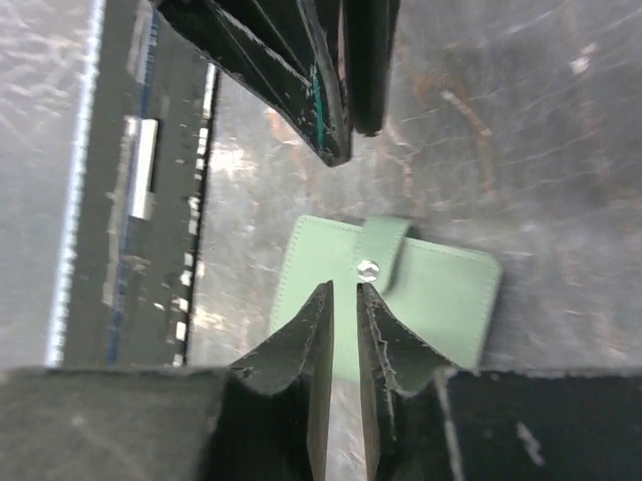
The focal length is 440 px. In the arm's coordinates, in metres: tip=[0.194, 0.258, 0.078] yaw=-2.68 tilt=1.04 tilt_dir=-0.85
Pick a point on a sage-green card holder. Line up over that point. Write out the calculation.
Sage-green card holder: at (434, 281)
Spot straight below the gripper: (407, 288)
Error right in the picture ≈ 0.017 m
Error up in the picture ≈ 0.004 m
Picture right, in the arm's axes = (cos(yaw), sin(yaw)) = (cos(-2.68), sin(-2.68)) = (-0.895, -0.445)
Picture up, in the arm's axes = (-sin(yaw), cos(yaw)) = (0.445, -0.895)
Move = error right × picture right + error up × picture up = 0.017 × (-0.895, -0.445) + 0.004 × (0.445, -0.895) = (-0.013, -0.011) m
Target = tip + move = (0.194, 0.258) + (-0.013, -0.011) = (0.181, 0.247) m
Length of the move = √((-0.013)² + (-0.011)²) = 0.017 m
Lined up before moving (within 0.02 m)? 0.017 < 0.02, so yes
